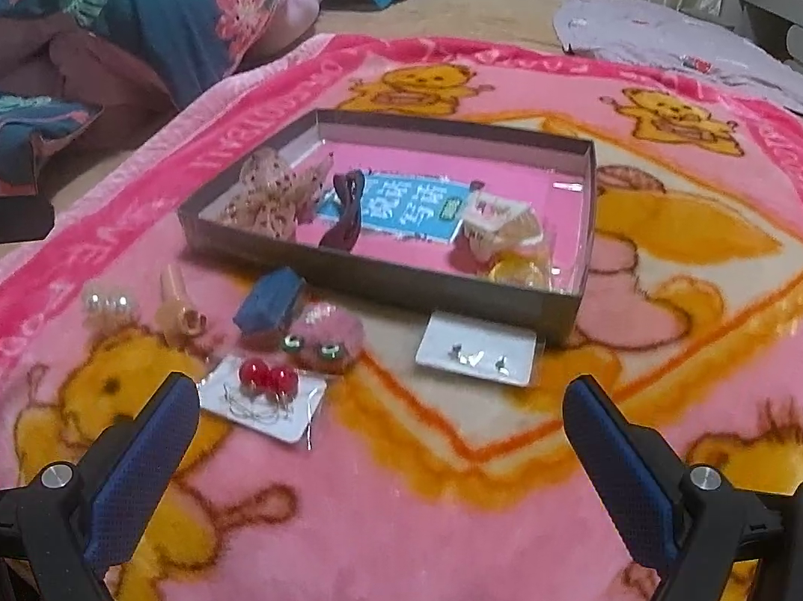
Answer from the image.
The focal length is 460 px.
1. Of two statements, 'the blue box at 269,306 is left of the centre' and 'the blue box at 269,306 is right of the centre', which is true, the second or the first?
the first
2. Measuring each object's horizontal distance from the right edge of the image, which is closer, the red earring card at 266,395 or the stud earring card at 479,353?
the stud earring card
3. After a horizontal flip (left swapped with right), which half of the image would the red earring card at 266,395 be in, left or right?
right
